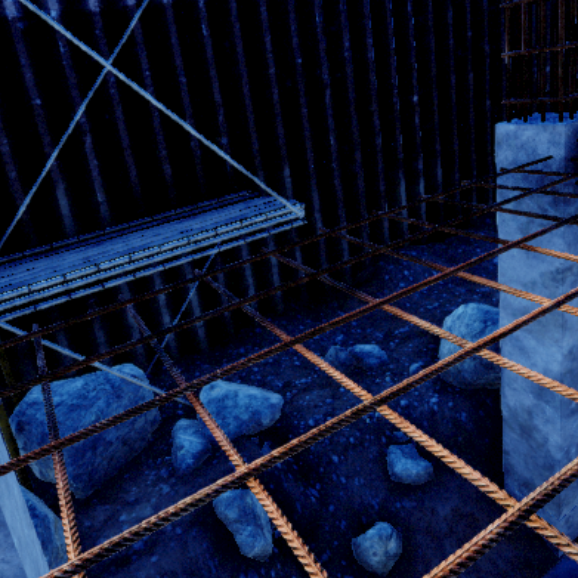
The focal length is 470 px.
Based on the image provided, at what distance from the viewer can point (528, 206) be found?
4.36m

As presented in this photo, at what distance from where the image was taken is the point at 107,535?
15.8 feet

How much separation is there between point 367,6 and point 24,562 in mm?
8386

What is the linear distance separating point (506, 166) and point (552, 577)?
10.3ft

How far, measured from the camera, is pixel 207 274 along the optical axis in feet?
8.61

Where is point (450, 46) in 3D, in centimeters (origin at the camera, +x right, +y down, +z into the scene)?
(306, -466, 877)

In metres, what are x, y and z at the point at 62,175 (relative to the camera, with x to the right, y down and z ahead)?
(-3.03, -1.52, 5.89)

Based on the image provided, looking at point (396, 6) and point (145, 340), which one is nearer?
point (145, 340)

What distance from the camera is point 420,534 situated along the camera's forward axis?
5785 millimetres

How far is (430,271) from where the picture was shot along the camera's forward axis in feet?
29.8

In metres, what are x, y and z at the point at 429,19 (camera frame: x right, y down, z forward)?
(2.57, -4.96, 8.32)

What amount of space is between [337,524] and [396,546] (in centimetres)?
63

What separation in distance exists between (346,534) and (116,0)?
7037mm

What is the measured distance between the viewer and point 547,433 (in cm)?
520

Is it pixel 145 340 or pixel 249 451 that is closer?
pixel 145 340

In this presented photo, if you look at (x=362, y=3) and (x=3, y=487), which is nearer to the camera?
(x=3, y=487)

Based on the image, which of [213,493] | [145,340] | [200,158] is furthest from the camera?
[200,158]

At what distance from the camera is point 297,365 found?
298 inches

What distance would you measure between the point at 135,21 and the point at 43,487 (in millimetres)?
5771

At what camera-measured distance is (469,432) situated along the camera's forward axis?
6340mm

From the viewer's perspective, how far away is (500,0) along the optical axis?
9118 millimetres

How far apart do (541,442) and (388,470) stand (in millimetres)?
1687

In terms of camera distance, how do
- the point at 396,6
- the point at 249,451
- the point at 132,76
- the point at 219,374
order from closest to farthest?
the point at 219,374 → the point at 249,451 → the point at 132,76 → the point at 396,6
